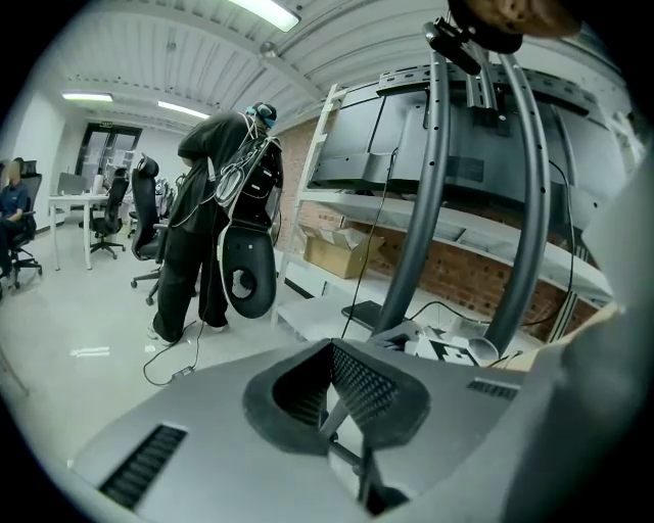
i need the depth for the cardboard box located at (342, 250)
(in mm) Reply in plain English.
From where the picture was taken, the cardboard box located at (342, 250) is about 754 millimetres away.

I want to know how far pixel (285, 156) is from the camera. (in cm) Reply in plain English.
In this image, the depth of pixel (285, 156) is roughly 230.2 centimetres.

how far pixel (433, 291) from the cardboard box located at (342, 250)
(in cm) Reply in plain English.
The straight-line distance between pixel (433, 291) and the cardboard box located at (342, 250) is 82.3 centimetres.

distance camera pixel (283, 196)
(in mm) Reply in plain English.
From the lens, pixel (283, 196) is about 2256 millimetres away.

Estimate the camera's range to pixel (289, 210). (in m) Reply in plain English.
The estimated depth of pixel (289, 210) from the camera is 2.136 metres.

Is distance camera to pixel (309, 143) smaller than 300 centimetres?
Yes

